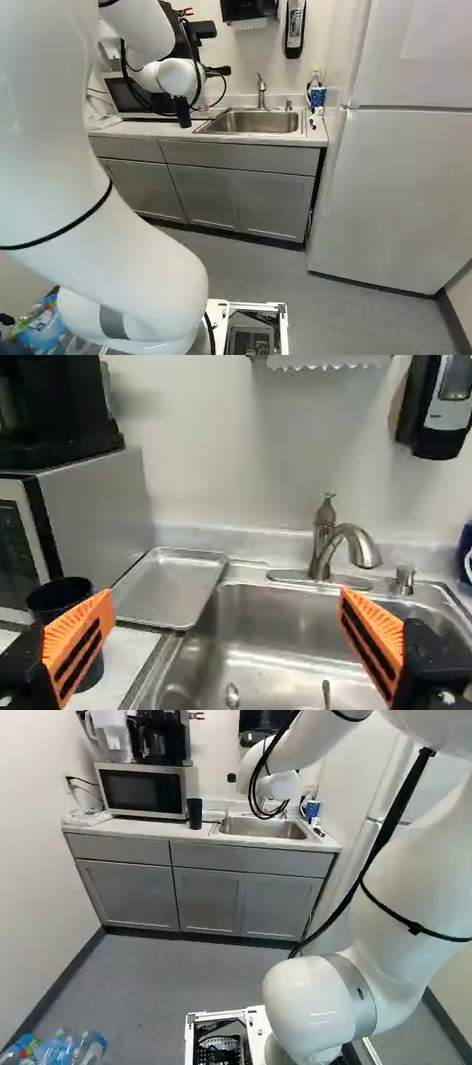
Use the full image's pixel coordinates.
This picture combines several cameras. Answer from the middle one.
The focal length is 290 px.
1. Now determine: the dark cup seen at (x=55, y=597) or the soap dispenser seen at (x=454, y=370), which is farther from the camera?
the soap dispenser
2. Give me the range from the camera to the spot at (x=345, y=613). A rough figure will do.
roughly 174mm
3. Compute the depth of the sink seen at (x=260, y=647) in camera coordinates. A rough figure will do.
roughly 783mm
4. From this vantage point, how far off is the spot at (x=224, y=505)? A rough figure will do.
roughly 843mm
